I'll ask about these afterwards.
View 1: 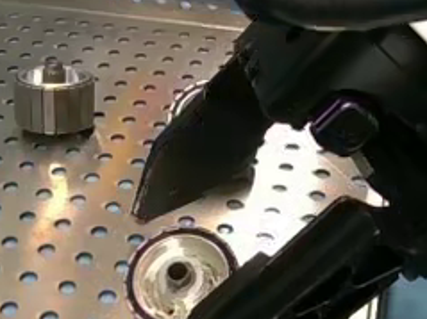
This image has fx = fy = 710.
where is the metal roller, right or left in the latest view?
Left
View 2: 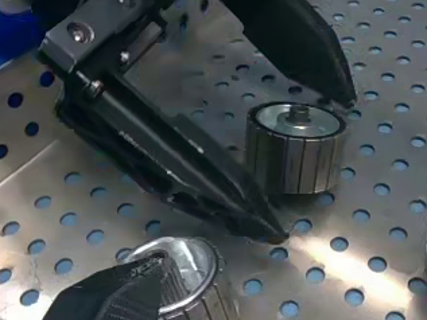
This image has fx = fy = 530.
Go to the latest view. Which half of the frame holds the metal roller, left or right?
Right
